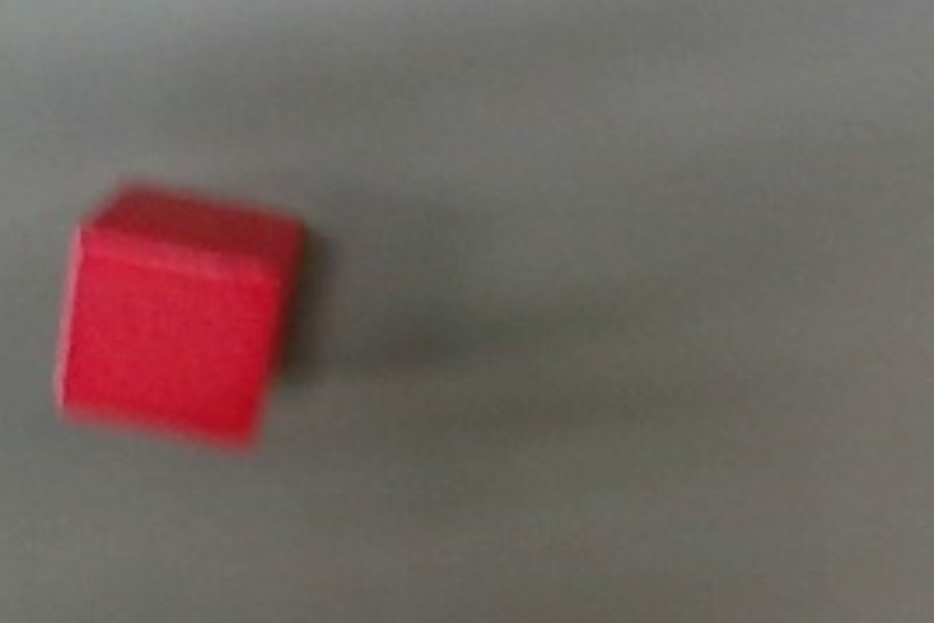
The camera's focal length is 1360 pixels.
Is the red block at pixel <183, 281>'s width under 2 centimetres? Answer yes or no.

no

